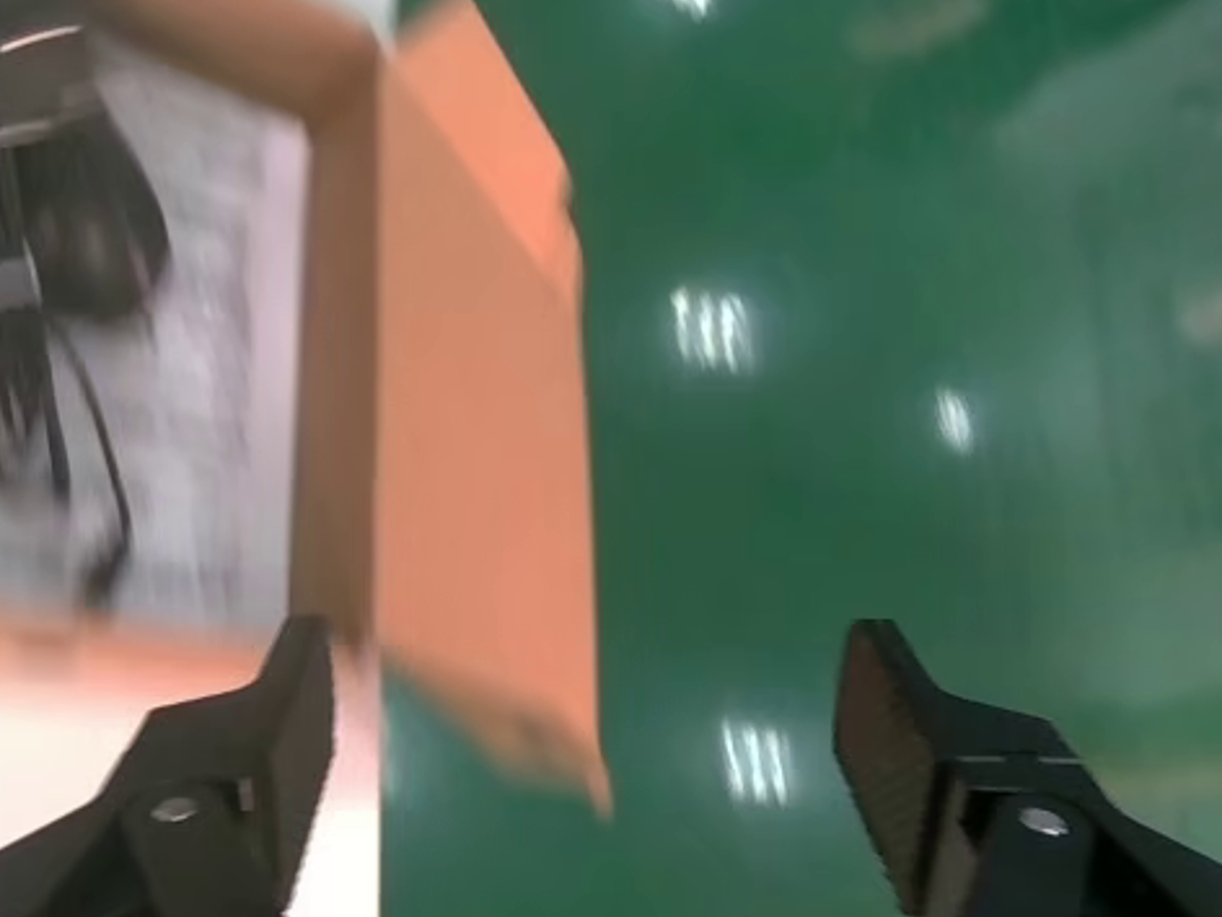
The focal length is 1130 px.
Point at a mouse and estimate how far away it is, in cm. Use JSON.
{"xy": [97, 226], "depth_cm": 36.9}
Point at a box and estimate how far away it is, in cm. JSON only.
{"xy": [441, 472], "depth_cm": 40.9}
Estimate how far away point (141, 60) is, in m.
0.397
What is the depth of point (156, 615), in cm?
35.5
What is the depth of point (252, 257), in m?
0.402
